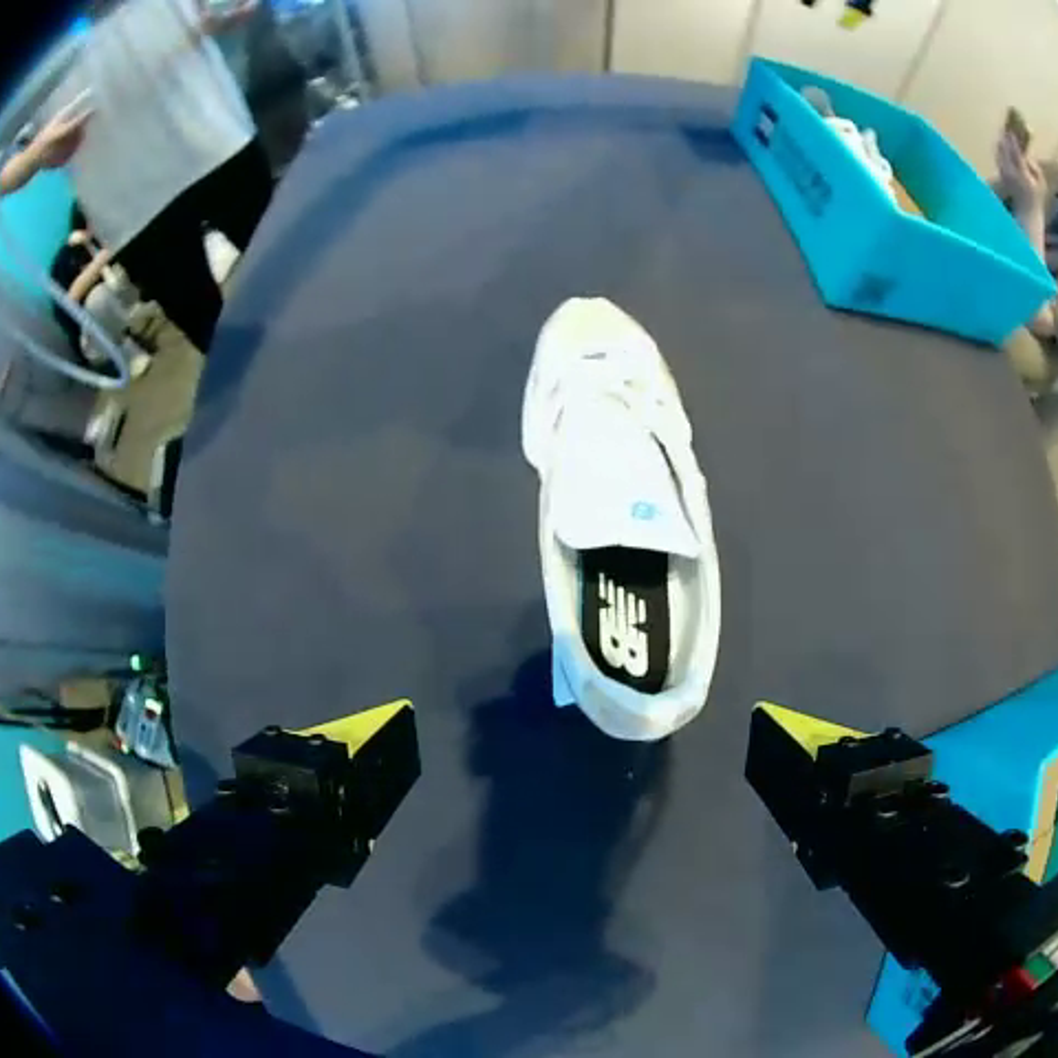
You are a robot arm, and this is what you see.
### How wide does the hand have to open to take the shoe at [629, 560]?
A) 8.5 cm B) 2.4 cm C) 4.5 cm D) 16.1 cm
A) 8.5 cm

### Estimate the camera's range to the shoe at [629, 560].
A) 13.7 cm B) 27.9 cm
B) 27.9 cm

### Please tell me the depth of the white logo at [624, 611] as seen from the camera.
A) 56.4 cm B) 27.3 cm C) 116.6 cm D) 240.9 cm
B) 27.3 cm

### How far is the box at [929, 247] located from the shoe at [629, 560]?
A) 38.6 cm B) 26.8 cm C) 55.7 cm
A) 38.6 cm

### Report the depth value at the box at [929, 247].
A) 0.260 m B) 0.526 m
A) 0.260 m

